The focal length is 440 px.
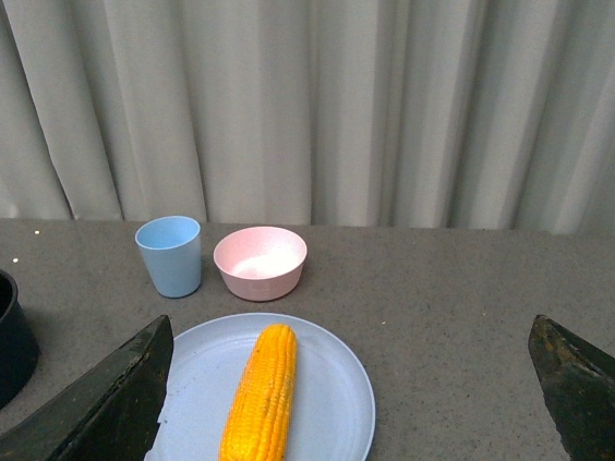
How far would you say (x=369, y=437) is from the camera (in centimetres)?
34.9

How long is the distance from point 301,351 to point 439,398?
14.4 cm

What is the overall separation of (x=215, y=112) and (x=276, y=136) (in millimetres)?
97

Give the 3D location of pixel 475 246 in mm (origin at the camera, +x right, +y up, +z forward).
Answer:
(254, -25, 654)

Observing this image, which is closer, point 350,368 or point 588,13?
point 350,368

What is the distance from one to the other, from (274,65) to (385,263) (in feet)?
1.02

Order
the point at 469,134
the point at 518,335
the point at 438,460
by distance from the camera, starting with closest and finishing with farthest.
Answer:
1. the point at 438,460
2. the point at 518,335
3. the point at 469,134

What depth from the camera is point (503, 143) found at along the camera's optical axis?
637mm

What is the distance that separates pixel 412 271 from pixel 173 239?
0.32 metres

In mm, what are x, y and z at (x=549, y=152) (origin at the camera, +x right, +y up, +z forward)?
(373, 121, 666)

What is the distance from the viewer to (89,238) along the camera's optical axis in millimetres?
682

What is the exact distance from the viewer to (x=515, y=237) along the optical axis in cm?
67.9

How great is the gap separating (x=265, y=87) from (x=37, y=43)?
0.979 feet

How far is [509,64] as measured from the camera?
586mm

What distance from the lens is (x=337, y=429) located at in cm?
37.8

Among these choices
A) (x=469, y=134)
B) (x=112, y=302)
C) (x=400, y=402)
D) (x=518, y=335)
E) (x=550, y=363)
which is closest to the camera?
(x=550, y=363)

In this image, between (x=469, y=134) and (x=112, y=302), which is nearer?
(x=112, y=302)

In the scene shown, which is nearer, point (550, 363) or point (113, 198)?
point (550, 363)

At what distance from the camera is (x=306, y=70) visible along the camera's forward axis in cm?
60.1

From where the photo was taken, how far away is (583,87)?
23.53 inches

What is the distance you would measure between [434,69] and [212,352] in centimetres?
46.8

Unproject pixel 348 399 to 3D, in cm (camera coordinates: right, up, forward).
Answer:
(3.8, -15.7, 40.2)

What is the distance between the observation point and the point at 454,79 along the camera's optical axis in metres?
0.59
